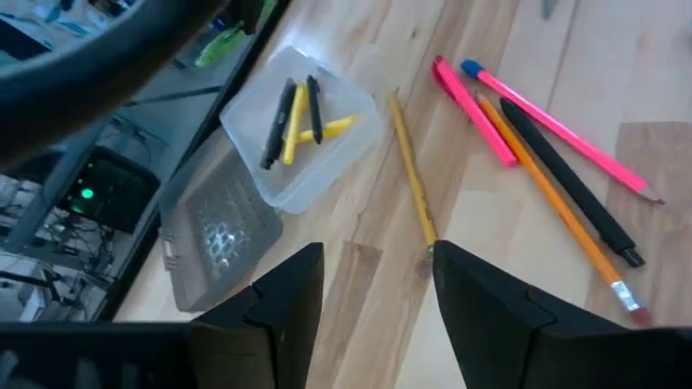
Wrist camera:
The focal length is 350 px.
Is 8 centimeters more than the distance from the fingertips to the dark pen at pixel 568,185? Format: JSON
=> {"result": false}
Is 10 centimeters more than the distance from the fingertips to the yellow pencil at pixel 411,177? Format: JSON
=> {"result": false}
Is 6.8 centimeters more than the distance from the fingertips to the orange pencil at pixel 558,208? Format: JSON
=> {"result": false}
